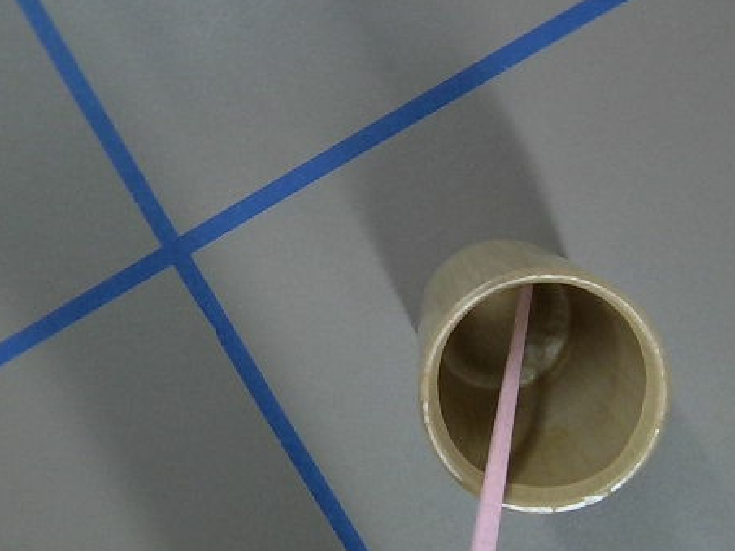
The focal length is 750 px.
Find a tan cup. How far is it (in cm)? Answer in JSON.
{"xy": [592, 382], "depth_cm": 30.5}
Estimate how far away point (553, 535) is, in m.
0.382
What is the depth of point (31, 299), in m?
0.375
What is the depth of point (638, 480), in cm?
37.5
